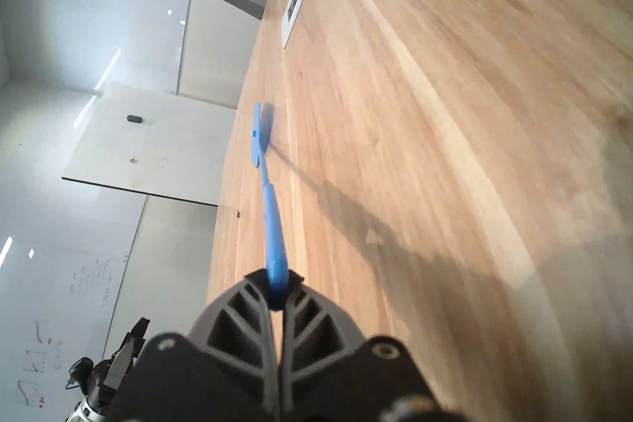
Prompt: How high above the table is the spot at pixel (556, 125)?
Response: Its height is 0.000 metres.

